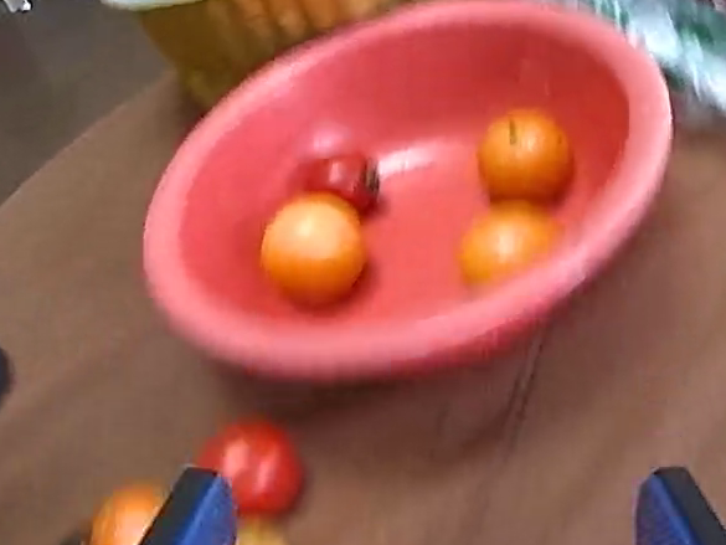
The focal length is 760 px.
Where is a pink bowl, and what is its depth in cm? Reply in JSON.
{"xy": [406, 87], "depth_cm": 33.4}
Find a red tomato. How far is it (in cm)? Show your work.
Location: (255, 457)
Endpoints: (222, 428), (291, 505)
Size in pixels = √((291 - 222)² + (505 - 428)²) = 103 px
True size ≈ 3.3 cm
Depth = focal length · true size / size in pixels = 760 · 3.3 / 103 = 24.3 cm
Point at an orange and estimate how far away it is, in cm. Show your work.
Location: (309, 256)
Endpoints: (278, 286), (353, 212)
Size in pixels = √((353 - 278)² + (286 - 212)²) = 105 px
True size ≈ 4.0 cm
Depth = focal length · true size / size in pixels = 760 · 4.0 / 105 = 29.0 cm
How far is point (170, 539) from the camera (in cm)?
9.2
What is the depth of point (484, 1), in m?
0.32
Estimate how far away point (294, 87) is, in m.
0.33
